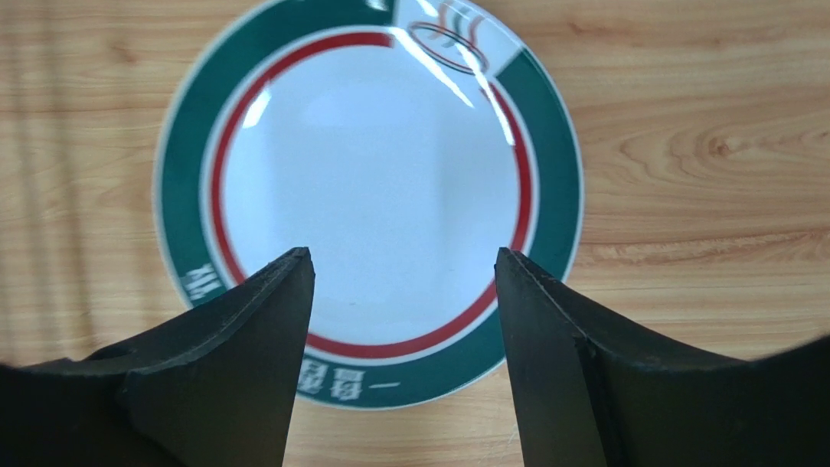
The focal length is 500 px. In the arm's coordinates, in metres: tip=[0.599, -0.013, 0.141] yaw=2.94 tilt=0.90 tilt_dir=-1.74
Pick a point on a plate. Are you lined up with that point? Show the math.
Plate: pixel (369, 159)
Going straight down, the gripper lands at: (414, 242)
Offset right in the image ≈ -0.022 m
Offset up in the image ≈ 0.041 m
Image right, in the arm's axes = (cos(yaw), sin(yaw)) = (cos(2.94), sin(2.94)) = (-0.980, 0.200)
Image up, in the arm's axes = (-sin(yaw), cos(yaw)) = (-0.200, -0.980)
Move = offset right × image right + offset up × image up = -0.022 × (-0.980, 0.200) + 0.041 × (-0.200, -0.980) = (0.013, -0.045) m
New position = tip + move = (0.599, -0.013) + (0.013, -0.045) = (0.612, -0.058) m
Length of the move = √(0.013² + (-0.045)²) = 0.047 m
Lined up (within 0.02 m)? 0.047 ≥ 0.02, so no
